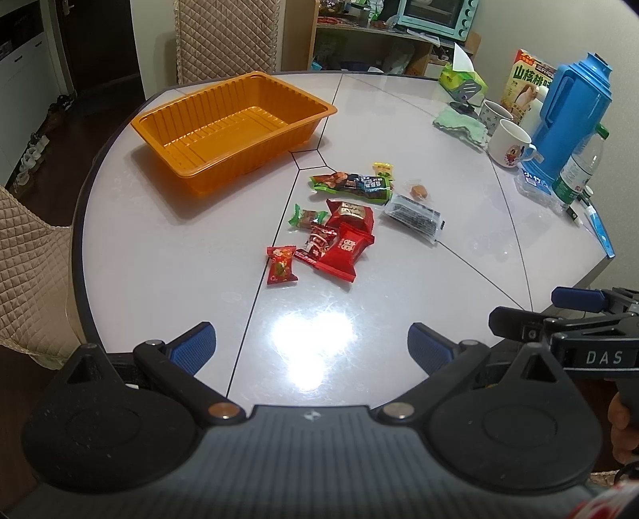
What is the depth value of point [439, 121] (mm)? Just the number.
572
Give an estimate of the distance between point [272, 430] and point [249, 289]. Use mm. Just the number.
273
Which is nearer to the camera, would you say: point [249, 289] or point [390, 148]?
point [249, 289]
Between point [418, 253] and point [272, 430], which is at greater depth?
point [418, 253]
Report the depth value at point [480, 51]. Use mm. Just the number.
1078
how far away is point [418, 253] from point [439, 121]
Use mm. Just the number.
380
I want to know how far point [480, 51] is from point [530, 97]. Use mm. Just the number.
831
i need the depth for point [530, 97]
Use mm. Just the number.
570
